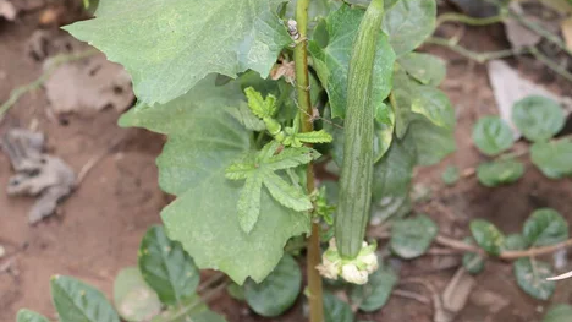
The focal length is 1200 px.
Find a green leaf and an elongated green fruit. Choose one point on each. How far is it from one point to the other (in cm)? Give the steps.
Green leaf: at (212, 187), depth ≈ 86.4 cm
Elongated green fruit: at (357, 137), depth ≈ 80.2 cm
Difference in the image plane ≈ 11.1 cm
Depth difference = 86.4 - 80.2 = 6.2 cm
Straight-line distance = sqrt(difference in the image plane^2 + depth difference^2) = sqrt(11.1^2 + 6.2^2) = 12.7 cm
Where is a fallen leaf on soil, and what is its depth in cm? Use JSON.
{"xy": [88, 87], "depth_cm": 117.5}
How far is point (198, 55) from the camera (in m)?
0.759
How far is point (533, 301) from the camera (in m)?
1.056
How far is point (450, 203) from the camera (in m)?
1.127
